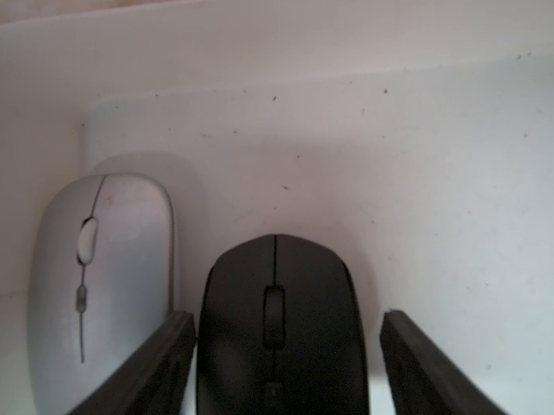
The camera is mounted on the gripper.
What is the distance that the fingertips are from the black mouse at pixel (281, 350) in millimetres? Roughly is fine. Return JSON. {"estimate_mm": 12}
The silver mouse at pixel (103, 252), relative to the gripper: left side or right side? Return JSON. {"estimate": "left"}
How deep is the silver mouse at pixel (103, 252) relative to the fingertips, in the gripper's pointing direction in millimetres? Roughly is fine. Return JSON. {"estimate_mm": 11}
